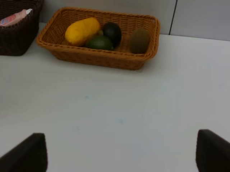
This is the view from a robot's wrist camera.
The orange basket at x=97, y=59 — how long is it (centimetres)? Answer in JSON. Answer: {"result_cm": 29.9}
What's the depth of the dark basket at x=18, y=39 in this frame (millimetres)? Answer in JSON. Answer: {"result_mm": 546}
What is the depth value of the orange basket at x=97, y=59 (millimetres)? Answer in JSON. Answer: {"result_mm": 534}
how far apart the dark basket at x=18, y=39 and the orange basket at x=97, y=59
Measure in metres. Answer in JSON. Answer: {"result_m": 0.205}
